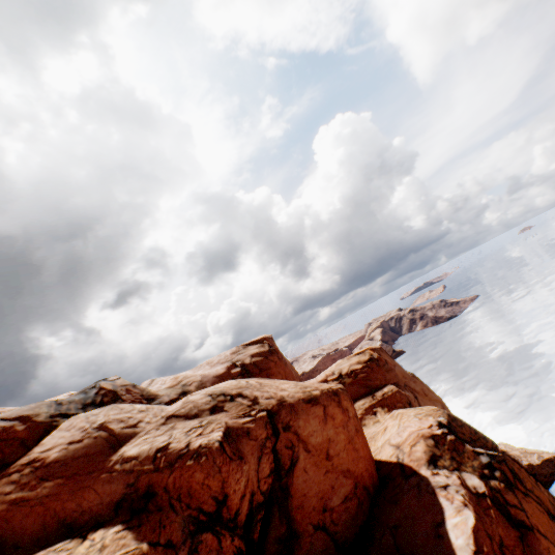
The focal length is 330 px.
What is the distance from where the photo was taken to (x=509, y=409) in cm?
5016

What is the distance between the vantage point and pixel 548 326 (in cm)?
7105

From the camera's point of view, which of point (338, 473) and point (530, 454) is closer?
point (338, 473)

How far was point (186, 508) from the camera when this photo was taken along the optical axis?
17148mm

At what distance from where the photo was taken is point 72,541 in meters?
15.7

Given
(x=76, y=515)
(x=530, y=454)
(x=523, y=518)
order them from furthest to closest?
1. (x=530, y=454)
2. (x=523, y=518)
3. (x=76, y=515)

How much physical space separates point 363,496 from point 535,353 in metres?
59.9

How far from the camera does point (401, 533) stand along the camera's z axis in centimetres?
2004

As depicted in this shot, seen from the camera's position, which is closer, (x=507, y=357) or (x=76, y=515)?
(x=76, y=515)

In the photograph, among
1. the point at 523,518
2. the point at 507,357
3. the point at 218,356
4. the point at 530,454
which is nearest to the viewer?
the point at 523,518

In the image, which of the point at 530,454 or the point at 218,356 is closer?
the point at 218,356

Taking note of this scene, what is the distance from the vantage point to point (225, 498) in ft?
57.7

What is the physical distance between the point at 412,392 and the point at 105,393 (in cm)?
3754

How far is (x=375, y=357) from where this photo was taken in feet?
152

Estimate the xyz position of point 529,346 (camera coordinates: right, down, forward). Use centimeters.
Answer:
(5341, 1491, 6694)

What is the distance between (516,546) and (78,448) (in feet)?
82.2

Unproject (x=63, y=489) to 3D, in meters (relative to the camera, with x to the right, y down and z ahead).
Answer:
(-10.79, 10.84, 17.83)

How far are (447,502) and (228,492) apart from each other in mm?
12788

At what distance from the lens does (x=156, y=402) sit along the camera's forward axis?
25.6m

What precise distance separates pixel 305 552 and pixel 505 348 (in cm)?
7297

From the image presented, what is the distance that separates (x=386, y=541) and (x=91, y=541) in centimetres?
1611

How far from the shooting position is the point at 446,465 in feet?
73.1

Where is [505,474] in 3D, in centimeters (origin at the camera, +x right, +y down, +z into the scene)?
(1530, 1328, 2144)
